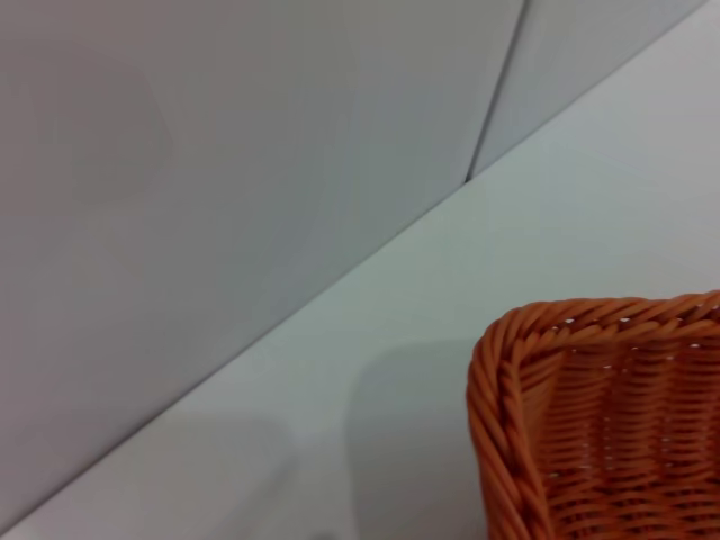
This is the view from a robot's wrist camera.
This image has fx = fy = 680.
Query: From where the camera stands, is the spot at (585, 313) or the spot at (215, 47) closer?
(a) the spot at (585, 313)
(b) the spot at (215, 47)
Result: b
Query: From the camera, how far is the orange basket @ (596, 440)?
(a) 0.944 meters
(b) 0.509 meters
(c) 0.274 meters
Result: c
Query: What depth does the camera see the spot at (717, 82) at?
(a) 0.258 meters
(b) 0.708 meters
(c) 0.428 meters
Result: c
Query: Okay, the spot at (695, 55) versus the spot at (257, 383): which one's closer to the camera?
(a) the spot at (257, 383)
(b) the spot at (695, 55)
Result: a
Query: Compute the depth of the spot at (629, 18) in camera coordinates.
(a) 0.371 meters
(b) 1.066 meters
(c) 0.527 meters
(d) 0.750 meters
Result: a
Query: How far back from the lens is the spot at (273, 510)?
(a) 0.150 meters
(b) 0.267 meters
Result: b
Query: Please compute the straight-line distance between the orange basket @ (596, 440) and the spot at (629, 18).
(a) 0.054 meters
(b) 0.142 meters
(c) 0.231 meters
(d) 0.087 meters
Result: c
